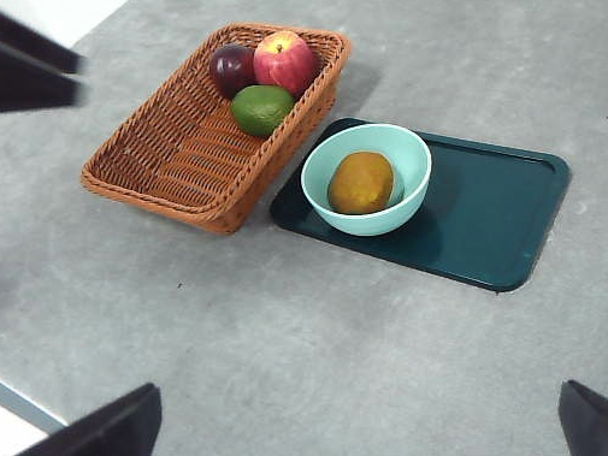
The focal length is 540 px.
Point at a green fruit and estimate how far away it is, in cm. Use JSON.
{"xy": [260, 107], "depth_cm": 57.8}
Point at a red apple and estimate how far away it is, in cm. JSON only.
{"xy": [284, 59], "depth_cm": 59.0}
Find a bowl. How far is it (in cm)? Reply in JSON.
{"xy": [396, 143], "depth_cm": 51.8}
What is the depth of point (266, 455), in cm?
41.5
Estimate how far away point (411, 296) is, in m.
0.474
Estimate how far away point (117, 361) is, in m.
0.491
